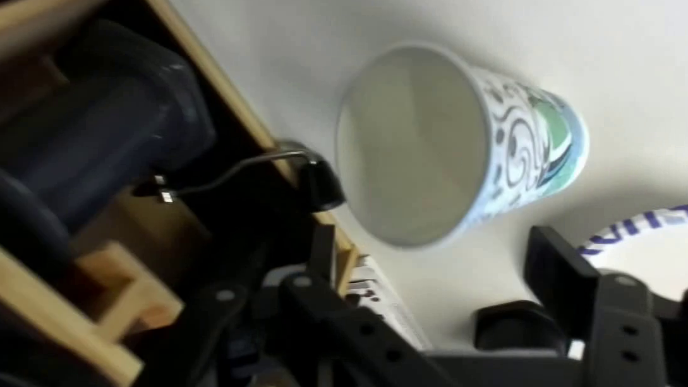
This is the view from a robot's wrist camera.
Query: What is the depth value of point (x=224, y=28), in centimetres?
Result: 29.4
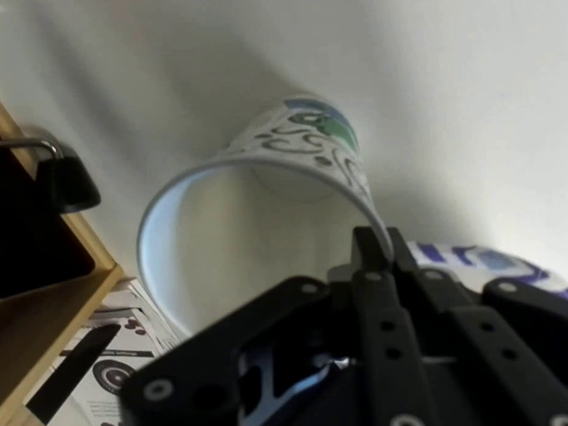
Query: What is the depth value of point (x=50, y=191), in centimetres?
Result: 26.4
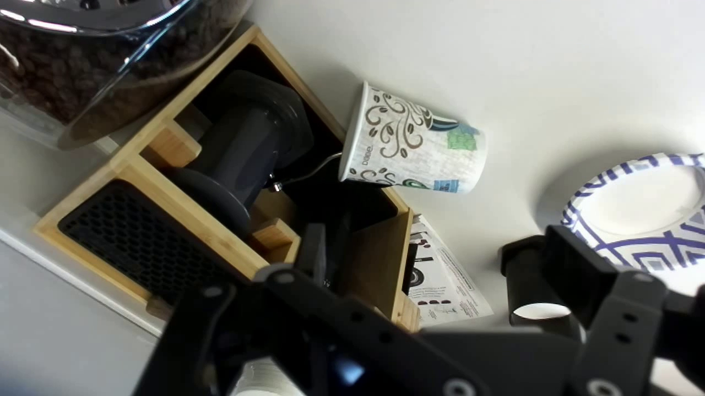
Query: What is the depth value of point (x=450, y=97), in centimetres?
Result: 35.1
